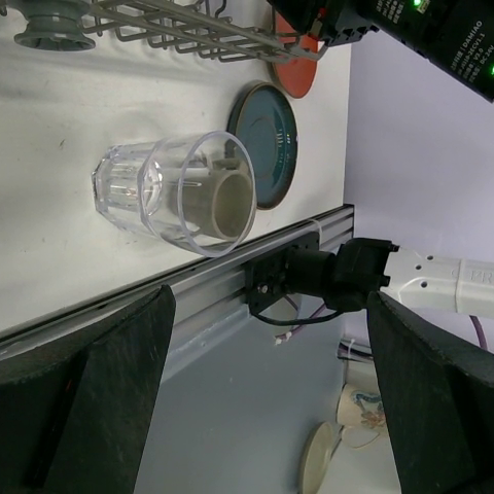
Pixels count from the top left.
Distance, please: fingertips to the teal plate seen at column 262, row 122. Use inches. 13.7 in.
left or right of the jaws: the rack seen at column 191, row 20 Left.
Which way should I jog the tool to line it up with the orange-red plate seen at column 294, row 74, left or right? Right.
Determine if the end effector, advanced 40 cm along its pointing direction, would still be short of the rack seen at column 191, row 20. No.
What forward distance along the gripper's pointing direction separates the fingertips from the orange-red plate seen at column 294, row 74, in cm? 39.9 cm.
